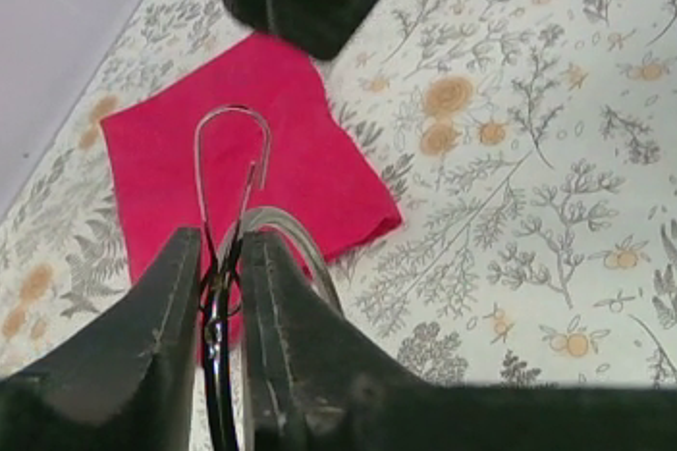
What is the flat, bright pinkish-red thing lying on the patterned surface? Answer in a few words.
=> A piece of cloth
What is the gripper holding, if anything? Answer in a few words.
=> A shiny metal wire hook or whisk-like item
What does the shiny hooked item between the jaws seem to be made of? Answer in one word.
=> Metal
Should you shift left or right to be lined up with the red cloth at <319, 185>?
=> Right
